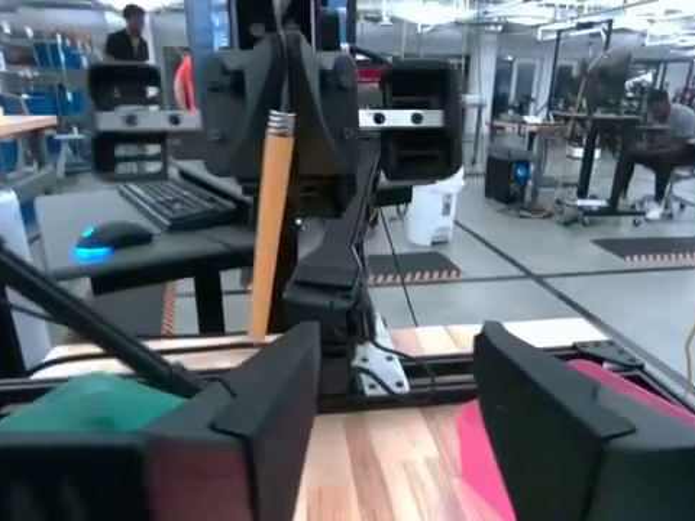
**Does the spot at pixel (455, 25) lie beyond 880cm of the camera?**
No

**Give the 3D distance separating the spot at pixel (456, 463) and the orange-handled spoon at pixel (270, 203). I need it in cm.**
36.2cm

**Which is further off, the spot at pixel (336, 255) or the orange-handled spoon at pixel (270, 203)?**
The spot at pixel (336, 255)

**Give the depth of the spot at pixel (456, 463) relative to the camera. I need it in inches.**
17.4in

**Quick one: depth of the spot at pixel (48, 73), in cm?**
442.4cm

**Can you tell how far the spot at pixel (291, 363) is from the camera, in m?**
0.081m

